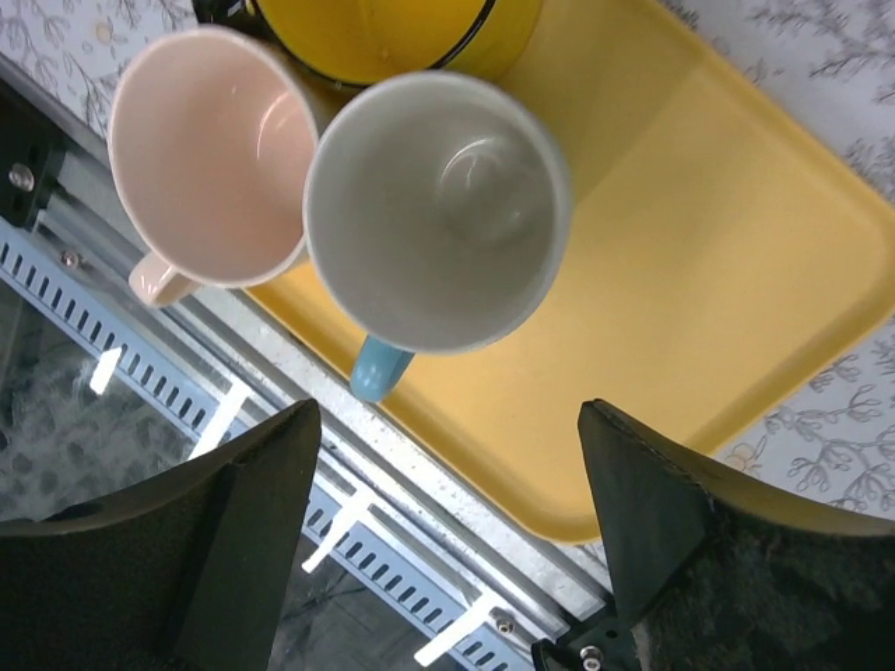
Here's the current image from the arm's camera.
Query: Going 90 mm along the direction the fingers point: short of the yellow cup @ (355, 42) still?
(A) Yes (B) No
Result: (A)
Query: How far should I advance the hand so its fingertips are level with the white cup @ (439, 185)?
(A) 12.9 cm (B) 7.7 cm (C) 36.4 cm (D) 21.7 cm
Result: (A)
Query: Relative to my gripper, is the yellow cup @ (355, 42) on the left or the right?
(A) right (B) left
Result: (B)
